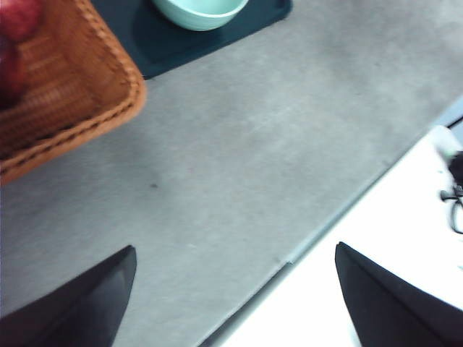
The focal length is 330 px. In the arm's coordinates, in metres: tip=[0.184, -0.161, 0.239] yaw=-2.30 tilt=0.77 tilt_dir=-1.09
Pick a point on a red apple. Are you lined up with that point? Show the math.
Red apple: pixel (11, 68)
Where the gripper would land, going straight down: (166, 280)
Gap right in the image ≈ -0.143 m
Gap up in the image ≈ 0.159 m
Image right, in the arm's axes = (cos(yaw), sin(yaw)) = (cos(-2.30), sin(-2.30)) = (-0.666, -0.746)
Image up, in the arm's axes = (-sin(yaw), cos(yaw)) = (0.746, -0.666)
Move = gap right * image right + gap up * image up = -0.143 * (-0.666, -0.746) + 0.159 * (0.746, -0.666) = (0.214, 0.001) m
Goal = tip + move = (0.184, -0.161) + (0.214, 0.001) = (0.398, -0.160) m
Distance to move = sqrt(0.214^2 + 0.001^2) = 0.214 m
Lined up (within 0.02 m)? 0.214 >= 0.02, so no
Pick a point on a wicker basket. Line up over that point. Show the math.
Wicker basket: pixel (85, 84)
Where the gripper would land, going straight down: (166, 280)
Gap right in the image ≈ -0.095 m
Gap up in the image ≈ 0.183 m
Image right, in the arm's axes = (cos(yaw), sin(yaw)) = (cos(-2.30), sin(-2.30)) = (-0.666, -0.746)
Image up, in the arm's axes = (-sin(yaw), cos(yaw)) = (0.746, -0.666)
Move = gap right * image right + gap up * image up = -0.095 * (-0.666, -0.746) + 0.183 * (0.746, -0.666) = (0.200, -0.051) m
Goal = tip + move = (0.184, -0.161) + (0.200, -0.051) = (0.384, -0.212) m
Distance to move = sqrt(0.200^2 + (-0.051)^2) = 0.206 m
Already lined up (within 0.02 m)? 0.206 >= 0.02, so no
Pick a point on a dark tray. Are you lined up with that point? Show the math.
Dark tray: pixel (158, 45)
Where the gripper would land, going straight down: (166, 280)
Gap right in the image ≈ -0.029 m
Gap up in the image ≈ 0.257 m
Image right, in the arm's axes = (cos(yaw), sin(yaw)) = (cos(-2.30), sin(-2.30)) = (-0.666, -0.746)
Image up, in the arm's axes = (-sin(yaw), cos(yaw)) = (0.746, -0.666)
Move = gap right * image right + gap up * image up = -0.029 * (-0.666, -0.746) + 0.257 * (0.746, -0.666) = (0.211, -0.150) m
Goal = tip + move = (0.184, -0.161) + (0.211, -0.150) = (0.395, -0.311) m
Distance to move = sqrt(0.211^2 + (-0.150)^2) = 0.259 m
Lined up (within 0.02 m)? 0.259 >= 0.02, so no
